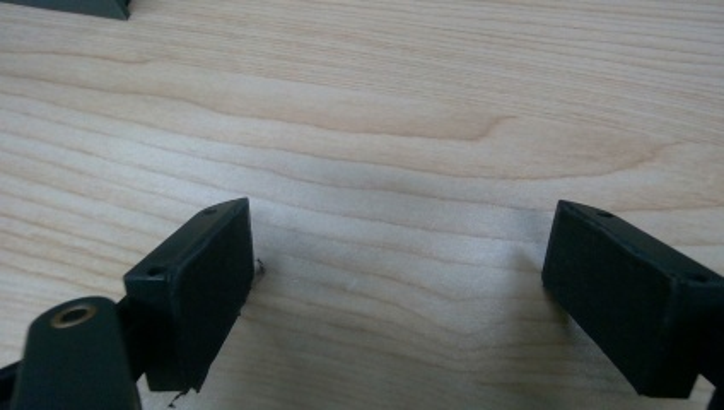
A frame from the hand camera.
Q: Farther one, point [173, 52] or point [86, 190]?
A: point [173, 52]
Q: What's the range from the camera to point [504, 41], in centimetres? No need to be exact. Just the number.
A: 15
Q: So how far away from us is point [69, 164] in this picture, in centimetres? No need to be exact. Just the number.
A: 12
